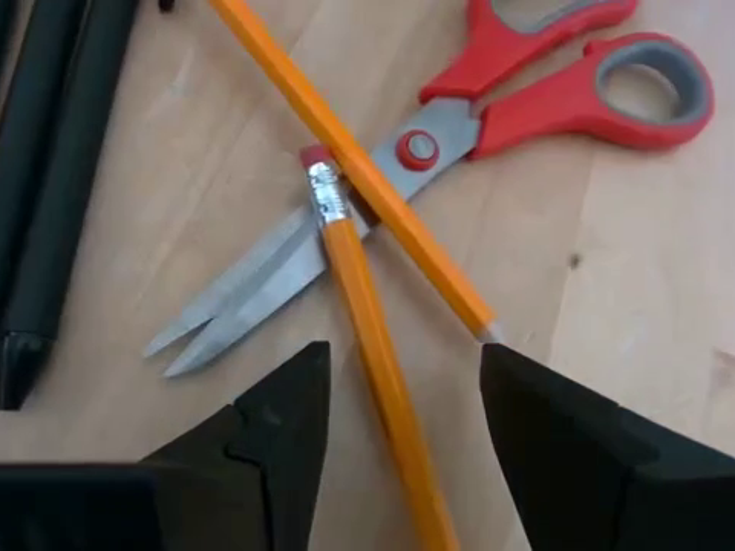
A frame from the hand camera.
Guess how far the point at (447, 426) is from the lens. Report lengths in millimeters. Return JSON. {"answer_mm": 110}
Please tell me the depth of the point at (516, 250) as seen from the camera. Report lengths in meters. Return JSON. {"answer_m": 0.129}
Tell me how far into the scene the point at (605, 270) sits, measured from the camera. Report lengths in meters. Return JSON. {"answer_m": 0.133}
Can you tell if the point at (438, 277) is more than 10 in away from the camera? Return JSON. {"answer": false}
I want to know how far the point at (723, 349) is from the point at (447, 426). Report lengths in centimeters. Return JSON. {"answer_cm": 8.2}
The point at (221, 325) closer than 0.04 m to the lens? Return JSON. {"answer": false}
